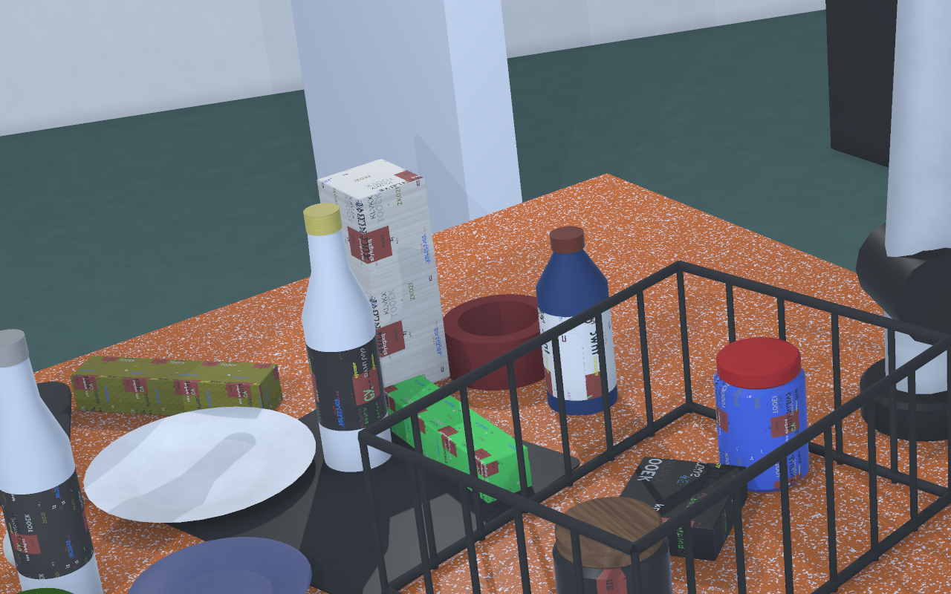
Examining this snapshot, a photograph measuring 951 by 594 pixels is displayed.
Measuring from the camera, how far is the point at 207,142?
4552 millimetres

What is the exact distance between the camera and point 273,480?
64.60 inches

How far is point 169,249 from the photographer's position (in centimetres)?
396.5

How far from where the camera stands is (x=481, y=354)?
5.781ft

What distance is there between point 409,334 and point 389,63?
5.673 ft

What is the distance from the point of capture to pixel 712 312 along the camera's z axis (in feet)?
6.155

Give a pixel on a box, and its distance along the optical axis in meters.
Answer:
(393,264), 1.733 meters

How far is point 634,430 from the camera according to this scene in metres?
1.677

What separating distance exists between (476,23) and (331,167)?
626 millimetres

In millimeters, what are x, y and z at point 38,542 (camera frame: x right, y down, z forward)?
(-331, 186, 1467)

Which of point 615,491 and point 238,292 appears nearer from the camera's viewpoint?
point 615,491

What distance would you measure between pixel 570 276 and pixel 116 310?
2.178 metres

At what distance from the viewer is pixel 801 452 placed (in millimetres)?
1548

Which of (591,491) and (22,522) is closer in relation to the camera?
(22,522)

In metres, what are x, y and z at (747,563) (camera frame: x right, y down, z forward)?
(0.206, 0.202, 1.466)

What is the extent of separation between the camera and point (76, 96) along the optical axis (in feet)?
15.625

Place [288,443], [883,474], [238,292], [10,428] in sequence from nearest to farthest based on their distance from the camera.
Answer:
[10,428] → [883,474] → [288,443] → [238,292]

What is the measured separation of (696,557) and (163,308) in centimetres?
234.9
